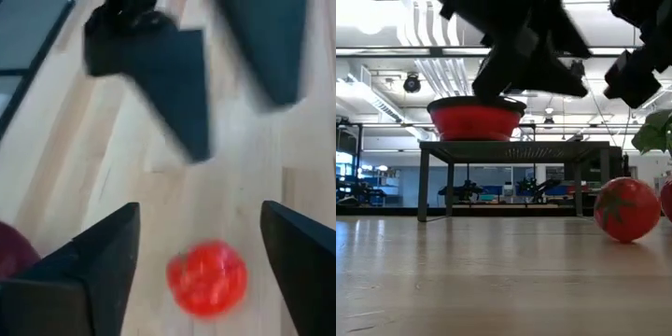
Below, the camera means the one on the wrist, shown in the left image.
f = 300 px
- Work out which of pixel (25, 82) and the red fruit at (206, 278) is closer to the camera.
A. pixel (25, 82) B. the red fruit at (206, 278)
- B.
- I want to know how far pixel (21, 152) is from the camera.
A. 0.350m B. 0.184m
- A.
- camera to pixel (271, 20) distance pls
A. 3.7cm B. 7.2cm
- B.
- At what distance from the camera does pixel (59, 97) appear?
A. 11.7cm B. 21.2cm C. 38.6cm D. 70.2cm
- C.
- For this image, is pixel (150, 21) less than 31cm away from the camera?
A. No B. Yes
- B.
